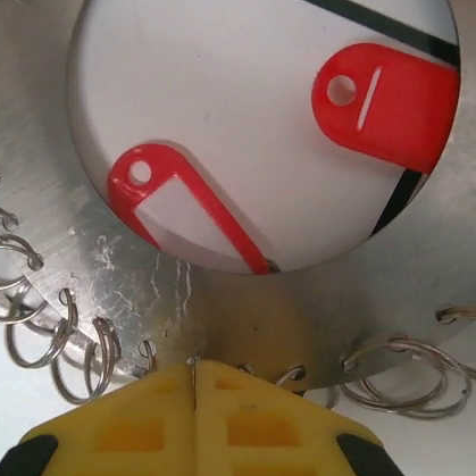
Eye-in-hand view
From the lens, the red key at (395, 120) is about 9.8 cm away.
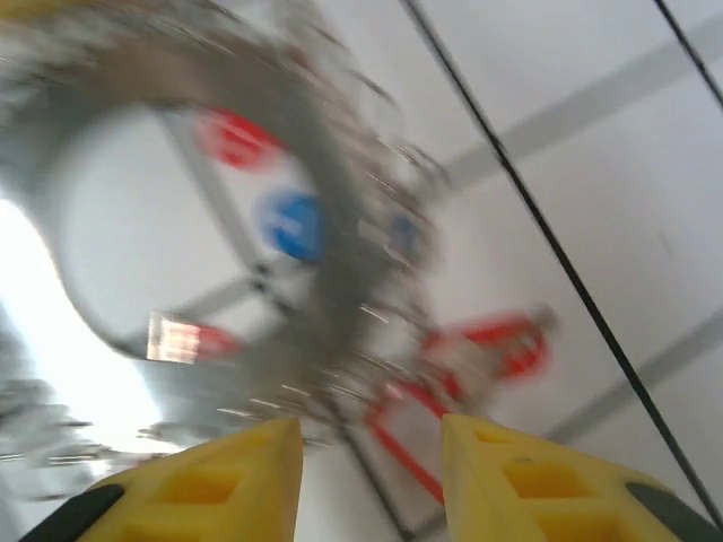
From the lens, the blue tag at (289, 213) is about 15.3 cm away.
